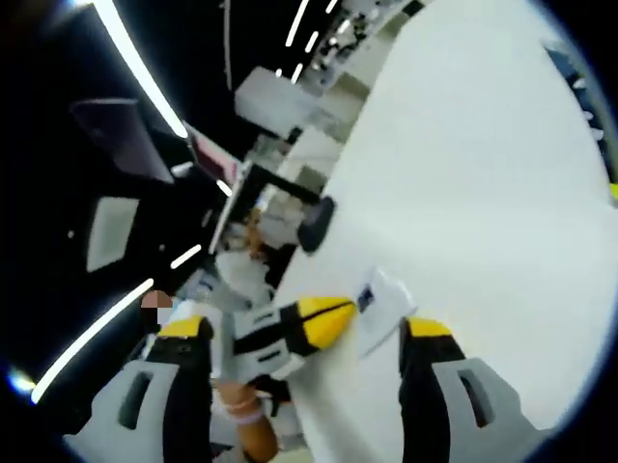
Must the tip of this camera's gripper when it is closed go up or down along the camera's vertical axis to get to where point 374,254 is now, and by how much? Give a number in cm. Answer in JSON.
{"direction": "up", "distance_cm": 3.3}

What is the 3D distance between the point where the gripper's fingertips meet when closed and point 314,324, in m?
0.04

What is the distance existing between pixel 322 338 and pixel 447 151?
0.20m

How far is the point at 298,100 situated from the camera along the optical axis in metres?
3.44

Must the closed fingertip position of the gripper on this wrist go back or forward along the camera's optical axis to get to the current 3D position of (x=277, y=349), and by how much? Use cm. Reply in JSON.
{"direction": "forward", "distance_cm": 3.3}

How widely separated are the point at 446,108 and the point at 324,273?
0.861ft

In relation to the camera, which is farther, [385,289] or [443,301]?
[385,289]

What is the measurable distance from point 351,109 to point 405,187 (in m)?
3.28

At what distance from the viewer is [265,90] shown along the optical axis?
335.0cm

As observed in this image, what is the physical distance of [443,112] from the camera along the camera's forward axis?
16.1cm

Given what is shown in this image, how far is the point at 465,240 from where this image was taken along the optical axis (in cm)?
10.5

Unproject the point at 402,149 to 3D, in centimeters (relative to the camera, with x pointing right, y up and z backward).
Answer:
(11.8, 10.2, -21.9)

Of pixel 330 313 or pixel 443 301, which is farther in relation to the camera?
pixel 330 313

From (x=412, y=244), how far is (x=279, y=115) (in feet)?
13.71

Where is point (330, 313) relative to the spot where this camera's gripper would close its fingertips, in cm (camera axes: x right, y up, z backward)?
(0.9, -1.5, -3.8)

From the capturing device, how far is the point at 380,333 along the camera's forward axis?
0.14 metres

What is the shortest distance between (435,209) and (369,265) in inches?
3.35

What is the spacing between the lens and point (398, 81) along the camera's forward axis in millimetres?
306

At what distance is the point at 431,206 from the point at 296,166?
1.84 m

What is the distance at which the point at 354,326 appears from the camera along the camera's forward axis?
0.17m

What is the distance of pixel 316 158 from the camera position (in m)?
1.88

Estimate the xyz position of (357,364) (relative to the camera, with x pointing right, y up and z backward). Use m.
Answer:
(0.043, -0.112, -0.142)

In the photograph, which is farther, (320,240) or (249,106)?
(249,106)

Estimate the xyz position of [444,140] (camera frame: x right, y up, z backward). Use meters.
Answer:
(0.134, 0.088, -0.152)

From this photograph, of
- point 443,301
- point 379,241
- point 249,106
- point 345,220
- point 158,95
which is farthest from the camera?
point 249,106

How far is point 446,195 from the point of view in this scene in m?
0.14

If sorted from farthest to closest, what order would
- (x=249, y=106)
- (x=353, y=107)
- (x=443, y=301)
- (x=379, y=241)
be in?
(x=249, y=106) → (x=353, y=107) → (x=379, y=241) → (x=443, y=301)
